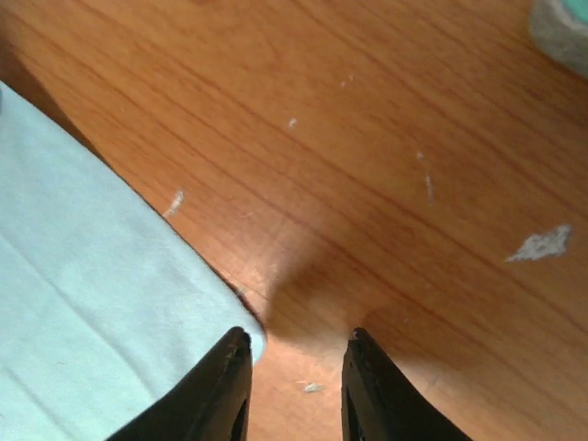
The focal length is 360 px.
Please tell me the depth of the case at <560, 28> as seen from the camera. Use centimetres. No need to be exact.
6cm.
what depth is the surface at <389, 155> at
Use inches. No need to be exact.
3in.
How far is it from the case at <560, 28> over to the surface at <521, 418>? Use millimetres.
89mm.
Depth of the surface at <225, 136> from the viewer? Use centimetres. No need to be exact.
10cm.
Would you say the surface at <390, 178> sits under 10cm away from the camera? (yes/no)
Yes.
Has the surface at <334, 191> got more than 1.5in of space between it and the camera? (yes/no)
Yes.
